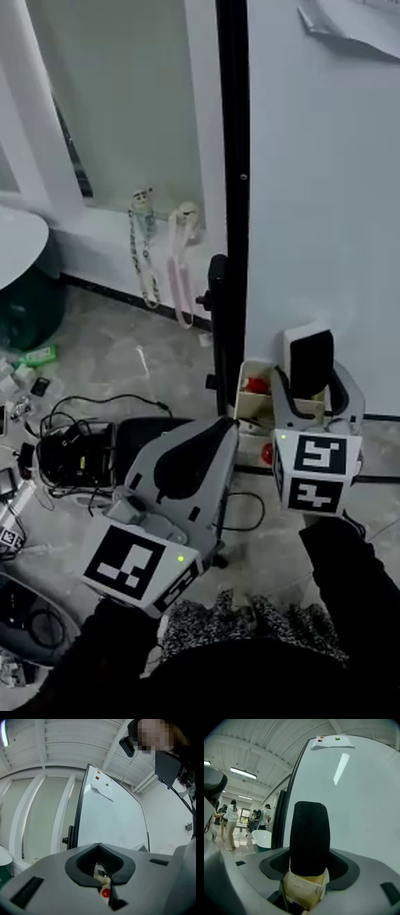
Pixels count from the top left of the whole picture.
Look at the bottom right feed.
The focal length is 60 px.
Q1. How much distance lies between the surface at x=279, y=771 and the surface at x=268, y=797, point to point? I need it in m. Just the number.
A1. 2.237

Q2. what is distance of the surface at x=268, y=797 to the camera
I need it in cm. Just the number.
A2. 358.3

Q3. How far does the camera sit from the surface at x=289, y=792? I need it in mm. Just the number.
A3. 169

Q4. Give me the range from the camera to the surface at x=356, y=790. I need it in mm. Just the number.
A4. 84

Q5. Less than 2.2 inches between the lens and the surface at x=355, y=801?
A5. no

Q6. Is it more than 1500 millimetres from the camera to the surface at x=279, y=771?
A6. yes

